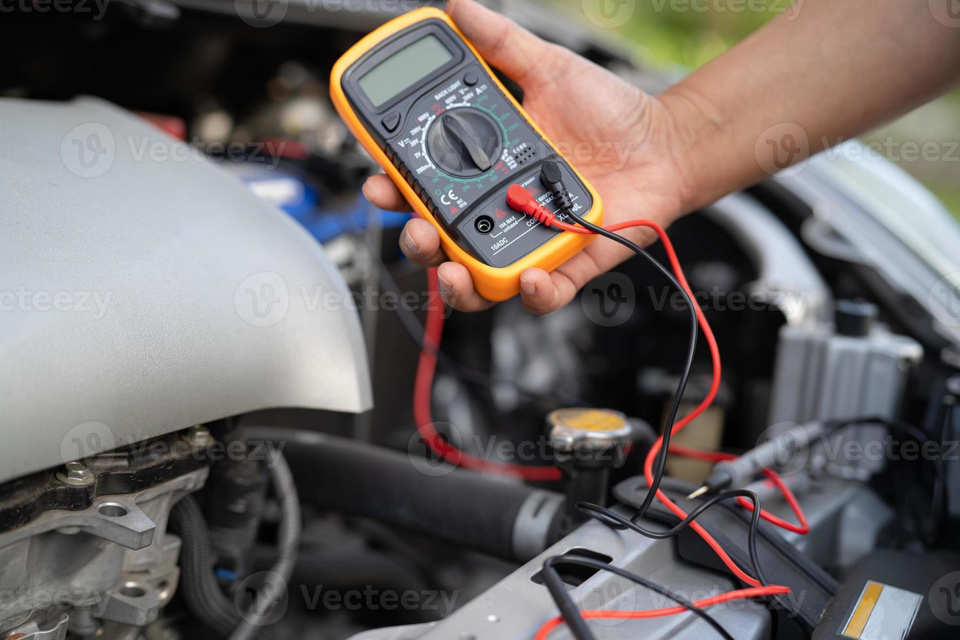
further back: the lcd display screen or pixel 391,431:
pixel 391,431
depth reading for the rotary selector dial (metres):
0.543
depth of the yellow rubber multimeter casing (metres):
0.545
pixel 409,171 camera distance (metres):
0.537
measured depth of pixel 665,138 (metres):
0.594
